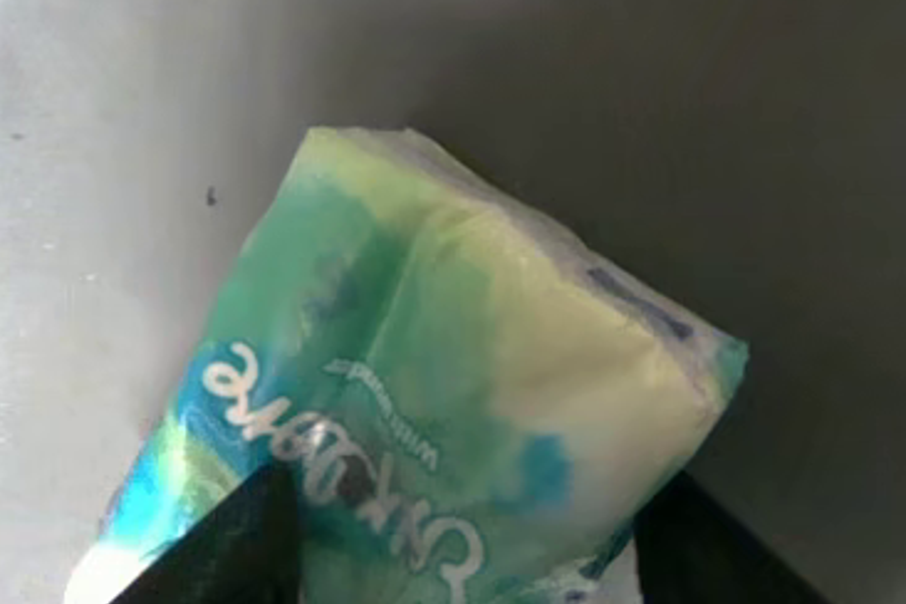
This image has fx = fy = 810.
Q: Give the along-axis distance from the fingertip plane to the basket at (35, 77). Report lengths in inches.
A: Approximately 1.7 inches.
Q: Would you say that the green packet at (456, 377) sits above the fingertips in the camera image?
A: Yes.
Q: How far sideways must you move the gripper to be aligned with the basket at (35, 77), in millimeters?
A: 62 millimeters left, approximately.
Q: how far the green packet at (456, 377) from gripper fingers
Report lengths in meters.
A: That's about 0.029 meters.
